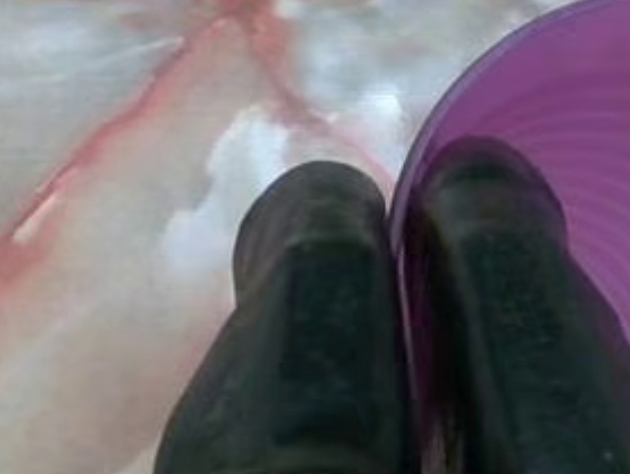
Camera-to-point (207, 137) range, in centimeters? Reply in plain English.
It's 20.8 centimetres away.
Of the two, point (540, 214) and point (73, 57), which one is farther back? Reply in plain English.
It's point (73, 57).
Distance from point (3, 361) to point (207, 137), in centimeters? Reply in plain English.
That's roughly 6.6 centimetres.
